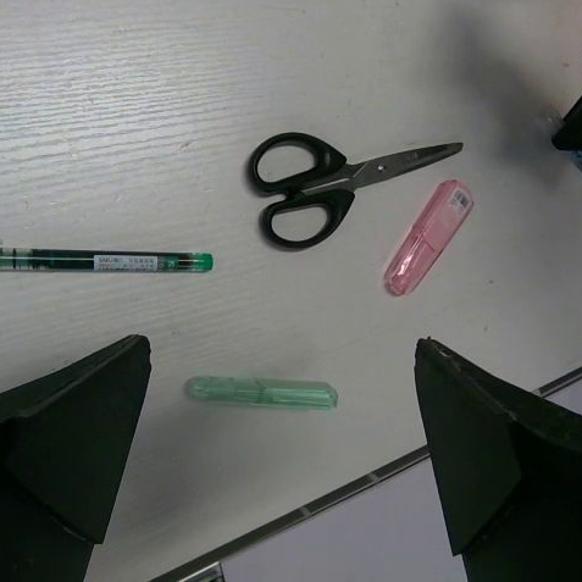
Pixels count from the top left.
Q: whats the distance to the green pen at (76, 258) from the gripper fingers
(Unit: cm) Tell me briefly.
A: Around 13.0 cm to the green pen at (76, 258).
